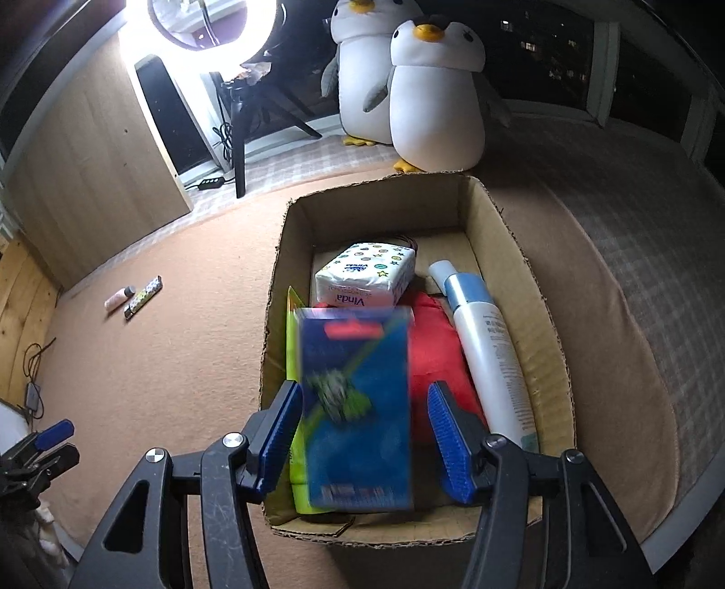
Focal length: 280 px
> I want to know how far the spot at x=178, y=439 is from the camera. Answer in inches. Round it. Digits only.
8
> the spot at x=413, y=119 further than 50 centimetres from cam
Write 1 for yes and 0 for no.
0
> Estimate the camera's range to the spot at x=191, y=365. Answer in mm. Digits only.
248
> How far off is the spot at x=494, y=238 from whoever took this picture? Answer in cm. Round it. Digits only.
20
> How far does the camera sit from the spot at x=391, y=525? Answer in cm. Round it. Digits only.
13
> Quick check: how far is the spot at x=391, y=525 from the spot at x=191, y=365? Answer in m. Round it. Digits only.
0.24
